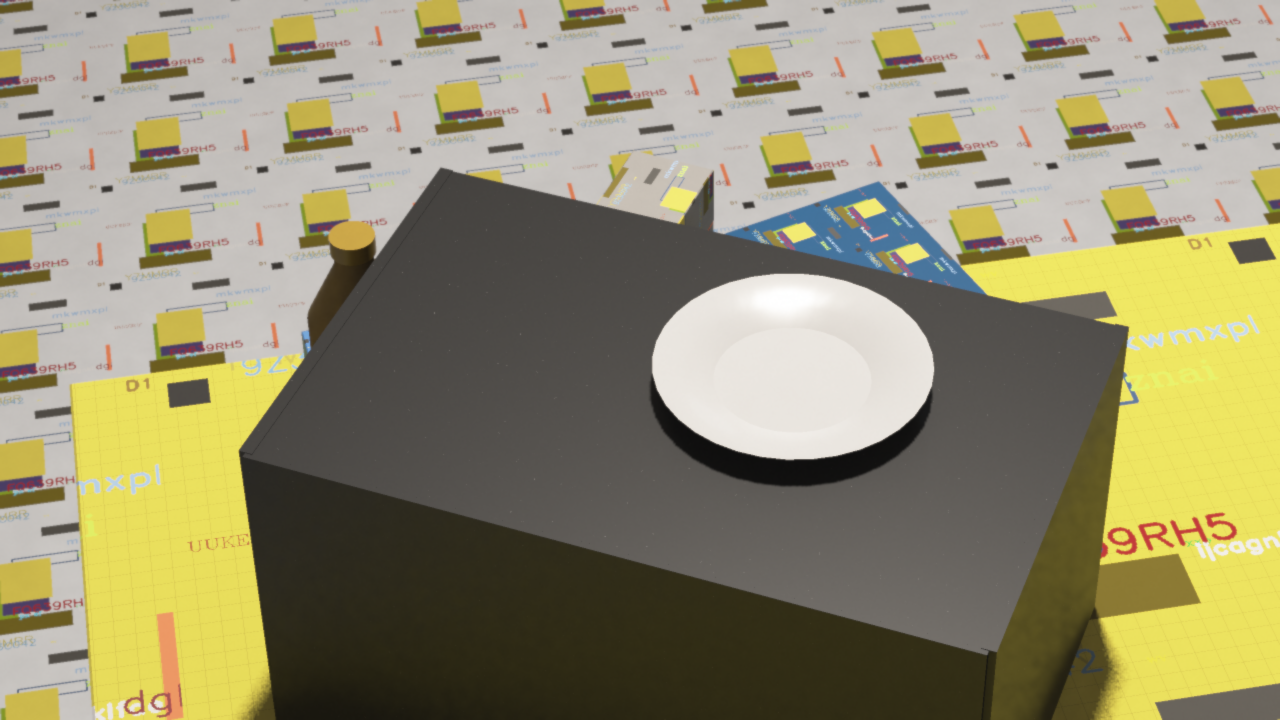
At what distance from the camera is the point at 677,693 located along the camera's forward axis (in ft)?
5.67

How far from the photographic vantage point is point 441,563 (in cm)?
173.2

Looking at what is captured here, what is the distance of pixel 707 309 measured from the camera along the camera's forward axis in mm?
1810

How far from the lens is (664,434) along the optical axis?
1.75 metres

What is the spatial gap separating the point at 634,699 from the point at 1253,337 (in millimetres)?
656

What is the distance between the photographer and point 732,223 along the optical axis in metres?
3.42

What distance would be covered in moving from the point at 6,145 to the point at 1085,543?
6.612 ft

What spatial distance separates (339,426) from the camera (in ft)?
5.76

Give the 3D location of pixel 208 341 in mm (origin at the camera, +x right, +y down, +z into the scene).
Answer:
(-472, -20, 3277)

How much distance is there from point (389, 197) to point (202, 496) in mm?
1430

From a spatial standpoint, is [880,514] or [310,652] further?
[310,652]

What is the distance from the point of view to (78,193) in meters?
3.48

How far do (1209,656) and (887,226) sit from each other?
1.289 feet

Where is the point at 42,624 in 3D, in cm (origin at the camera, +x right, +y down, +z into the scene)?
(-59.0, 26.1, 295.8)

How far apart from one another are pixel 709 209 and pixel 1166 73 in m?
1.69

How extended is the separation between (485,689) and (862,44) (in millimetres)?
2013

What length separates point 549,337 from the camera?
1814 mm

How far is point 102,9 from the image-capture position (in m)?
3.76

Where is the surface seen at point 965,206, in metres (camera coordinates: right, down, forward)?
(0.374, -0.176, 3.438)

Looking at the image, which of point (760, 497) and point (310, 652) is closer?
point (760, 497)
